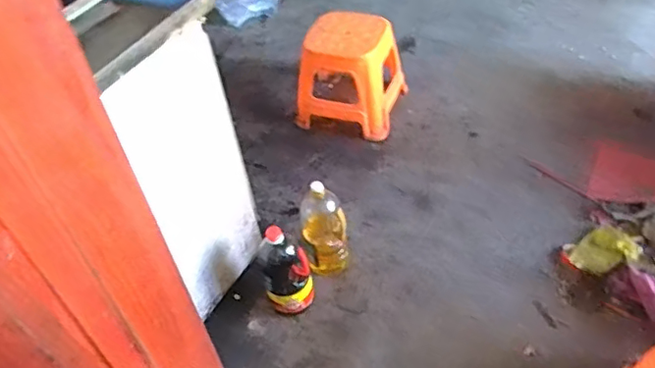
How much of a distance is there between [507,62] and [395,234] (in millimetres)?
901

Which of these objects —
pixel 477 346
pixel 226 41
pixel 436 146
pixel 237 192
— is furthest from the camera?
pixel 226 41

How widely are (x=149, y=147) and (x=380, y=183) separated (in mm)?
792

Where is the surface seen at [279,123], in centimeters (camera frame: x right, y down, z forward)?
(-16.5, -21.0, 197.4)

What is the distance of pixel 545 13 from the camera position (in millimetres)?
2276

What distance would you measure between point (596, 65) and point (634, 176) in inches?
22.13

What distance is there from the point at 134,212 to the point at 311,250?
832 mm

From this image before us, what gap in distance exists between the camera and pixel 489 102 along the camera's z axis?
1.925 m

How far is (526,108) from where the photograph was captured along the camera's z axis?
188.0cm

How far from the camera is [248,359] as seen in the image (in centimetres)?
133.1

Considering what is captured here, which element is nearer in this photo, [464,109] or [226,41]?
[464,109]

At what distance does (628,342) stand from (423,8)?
1582 mm

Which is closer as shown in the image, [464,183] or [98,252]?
[98,252]

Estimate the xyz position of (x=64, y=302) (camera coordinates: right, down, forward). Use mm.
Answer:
(-293, 132, 642)

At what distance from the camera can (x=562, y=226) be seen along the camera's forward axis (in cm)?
153.3

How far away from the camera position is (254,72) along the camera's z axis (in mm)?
2242

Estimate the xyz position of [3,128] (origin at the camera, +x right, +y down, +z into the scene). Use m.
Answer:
(-0.279, -0.048, 0.500)

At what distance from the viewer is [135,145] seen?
106.7 cm

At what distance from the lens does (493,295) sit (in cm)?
140.1

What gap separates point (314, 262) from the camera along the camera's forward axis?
1.468 meters

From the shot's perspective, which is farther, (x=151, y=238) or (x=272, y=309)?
(x=272, y=309)

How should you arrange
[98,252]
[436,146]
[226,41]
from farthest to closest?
1. [226,41]
2. [436,146]
3. [98,252]

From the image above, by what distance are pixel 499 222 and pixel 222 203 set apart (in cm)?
76.5
